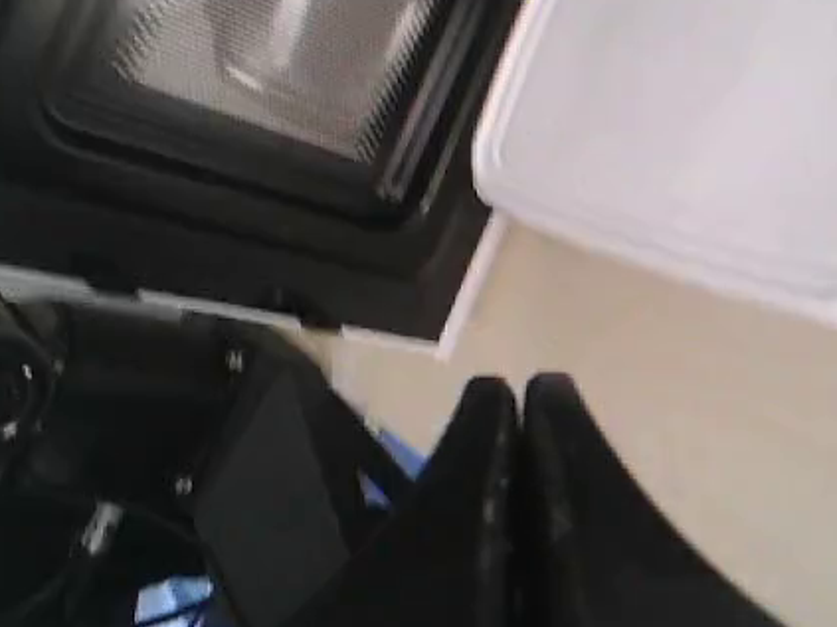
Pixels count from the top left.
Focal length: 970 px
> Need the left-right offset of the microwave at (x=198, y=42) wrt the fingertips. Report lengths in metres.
0.115 m left.
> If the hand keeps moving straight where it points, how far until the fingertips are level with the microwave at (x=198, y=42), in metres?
0.255 m.
